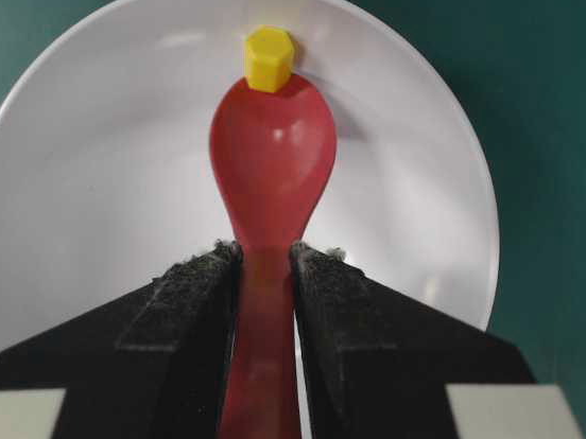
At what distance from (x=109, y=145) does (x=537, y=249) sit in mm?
158

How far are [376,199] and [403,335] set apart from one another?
0.149 meters

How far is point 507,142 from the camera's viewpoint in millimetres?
257

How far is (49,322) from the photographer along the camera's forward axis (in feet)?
0.717

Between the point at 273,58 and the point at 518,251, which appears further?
the point at 518,251

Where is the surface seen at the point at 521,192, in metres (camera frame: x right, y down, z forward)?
(0.084, -0.010, 0.257)

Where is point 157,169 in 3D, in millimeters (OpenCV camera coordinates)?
(-48, -18, 245)

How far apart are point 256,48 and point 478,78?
0.325ft

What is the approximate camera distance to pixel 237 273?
14.2 centimetres

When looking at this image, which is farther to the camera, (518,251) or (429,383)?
(518,251)

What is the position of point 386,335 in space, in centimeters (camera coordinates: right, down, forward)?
(1.3, 1.6, 9.2)

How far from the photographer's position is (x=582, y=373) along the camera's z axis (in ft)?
0.844

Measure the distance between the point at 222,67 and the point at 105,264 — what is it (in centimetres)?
8.0

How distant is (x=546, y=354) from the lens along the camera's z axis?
0.258m

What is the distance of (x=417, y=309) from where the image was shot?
0.104 m

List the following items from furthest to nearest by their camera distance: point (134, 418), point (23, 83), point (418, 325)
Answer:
1. point (23, 83)
2. point (418, 325)
3. point (134, 418)

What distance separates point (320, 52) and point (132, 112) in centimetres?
6.6

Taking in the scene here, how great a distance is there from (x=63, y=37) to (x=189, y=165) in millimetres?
68

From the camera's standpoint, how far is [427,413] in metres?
0.077

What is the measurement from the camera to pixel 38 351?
0.085m

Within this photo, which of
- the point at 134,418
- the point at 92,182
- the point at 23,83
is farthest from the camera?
the point at 92,182

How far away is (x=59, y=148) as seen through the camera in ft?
0.716

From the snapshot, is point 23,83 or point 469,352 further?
point 23,83
